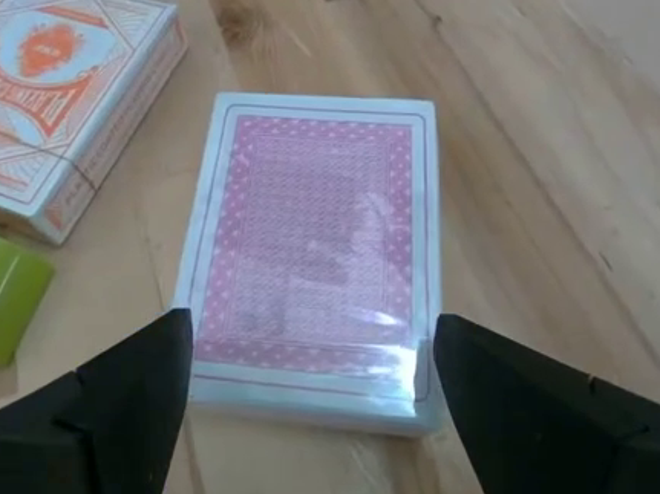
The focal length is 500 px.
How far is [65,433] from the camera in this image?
5.4 cm

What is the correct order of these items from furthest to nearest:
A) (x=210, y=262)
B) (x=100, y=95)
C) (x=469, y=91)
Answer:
(x=469, y=91) > (x=100, y=95) > (x=210, y=262)

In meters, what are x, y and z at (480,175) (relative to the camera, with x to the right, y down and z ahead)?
(0.047, -0.023, 0.164)

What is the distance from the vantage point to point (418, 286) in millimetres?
124

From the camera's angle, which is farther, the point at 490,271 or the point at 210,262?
the point at 490,271

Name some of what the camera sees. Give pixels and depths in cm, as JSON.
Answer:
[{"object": "orange boxed deck", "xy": [29, 100], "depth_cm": 14.7}, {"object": "pink-backed card deck", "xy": [311, 276], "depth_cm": 12.5}]

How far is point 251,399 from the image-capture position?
0.109 m

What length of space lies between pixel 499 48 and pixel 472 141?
0.146 ft

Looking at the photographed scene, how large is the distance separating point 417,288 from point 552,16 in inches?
5.33

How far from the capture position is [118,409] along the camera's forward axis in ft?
0.210

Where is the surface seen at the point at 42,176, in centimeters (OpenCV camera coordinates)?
(-8.4, -2.1, 13.7)

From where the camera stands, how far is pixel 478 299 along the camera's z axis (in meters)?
0.146

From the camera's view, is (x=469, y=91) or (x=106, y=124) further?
(x=469, y=91)

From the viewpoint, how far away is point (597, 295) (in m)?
0.148

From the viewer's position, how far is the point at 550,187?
163 millimetres

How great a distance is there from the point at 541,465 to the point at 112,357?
67mm

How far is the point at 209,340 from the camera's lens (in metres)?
0.116

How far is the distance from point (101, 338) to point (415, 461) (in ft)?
0.296
